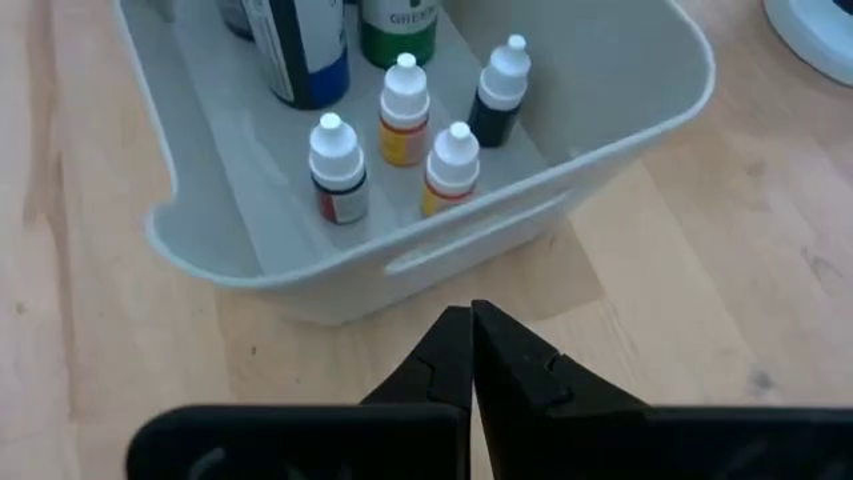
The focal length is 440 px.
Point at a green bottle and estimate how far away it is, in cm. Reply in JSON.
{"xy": [397, 22], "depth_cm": 17.0}
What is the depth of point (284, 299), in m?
0.104
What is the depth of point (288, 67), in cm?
16.4
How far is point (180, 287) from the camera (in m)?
0.154
